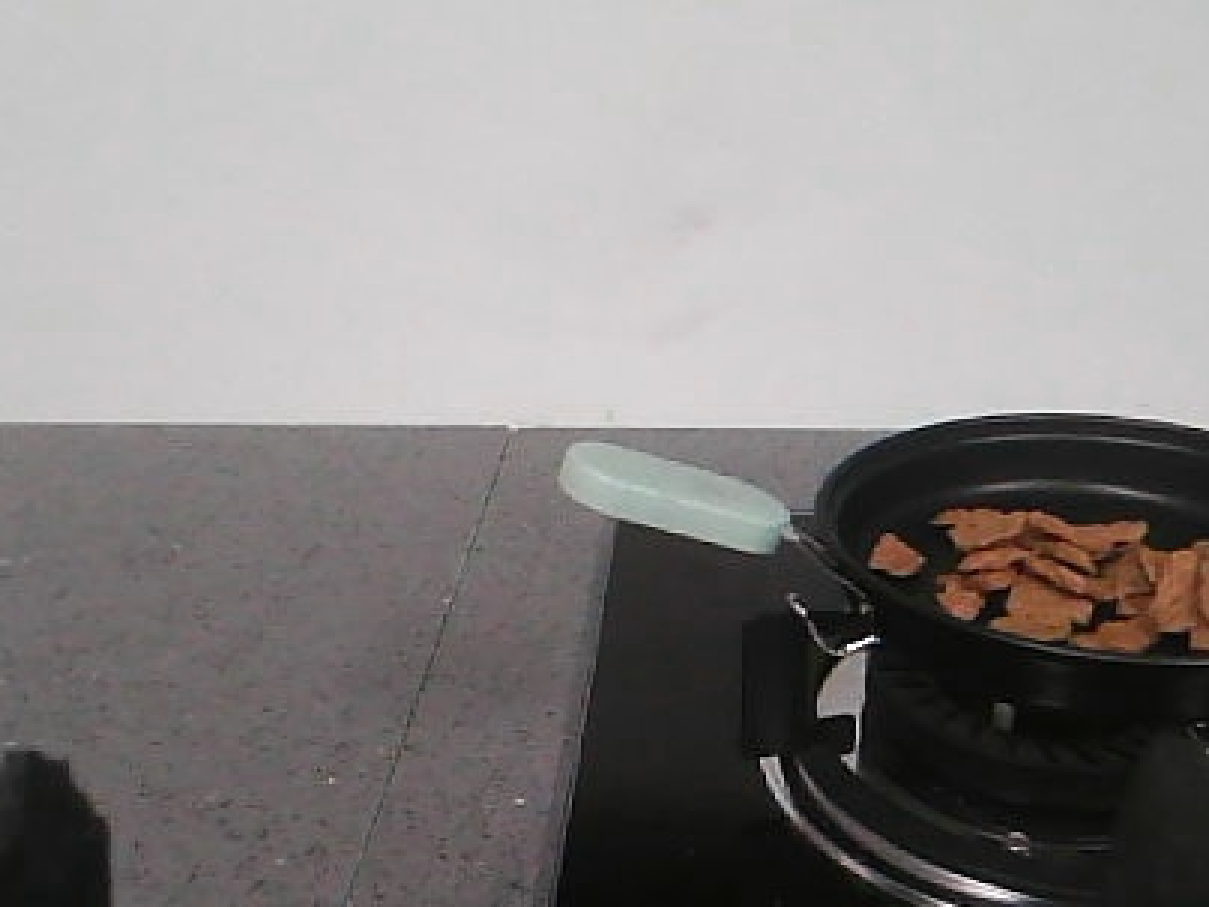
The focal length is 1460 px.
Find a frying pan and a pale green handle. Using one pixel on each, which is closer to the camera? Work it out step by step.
Frying pan: pixel (1081, 468), depth ≈ 49.9 cm
Pale green handle: pixel (635, 486), depth ≈ 38.5 cm
Compare the depths: 38.5 < 49.9
Closer: pale green handle
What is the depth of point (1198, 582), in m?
0.42
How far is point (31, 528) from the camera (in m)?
0.64
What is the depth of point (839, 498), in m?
0.46
